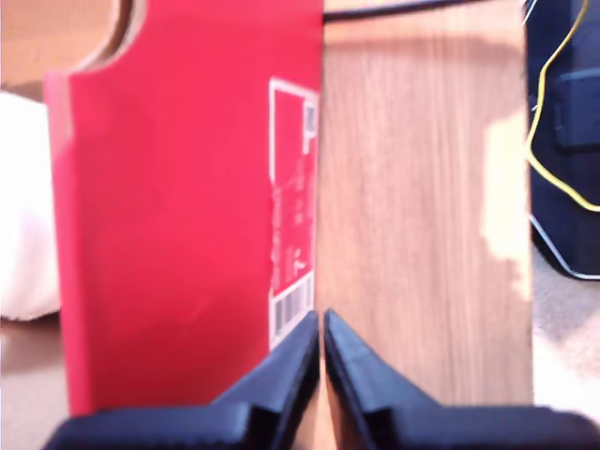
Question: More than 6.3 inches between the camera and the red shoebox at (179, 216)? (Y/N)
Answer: N

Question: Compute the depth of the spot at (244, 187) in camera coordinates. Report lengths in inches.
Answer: 4.6

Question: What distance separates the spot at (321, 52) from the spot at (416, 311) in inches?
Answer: 4.3

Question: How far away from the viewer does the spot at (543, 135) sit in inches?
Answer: 26.1

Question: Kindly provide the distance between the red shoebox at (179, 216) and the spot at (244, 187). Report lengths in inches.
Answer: 1.1

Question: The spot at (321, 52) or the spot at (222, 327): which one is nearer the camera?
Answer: spot at (222, 327)

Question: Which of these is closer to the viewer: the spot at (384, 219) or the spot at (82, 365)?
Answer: spot at (82, 365)

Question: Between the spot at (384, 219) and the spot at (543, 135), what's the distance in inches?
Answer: 24.0

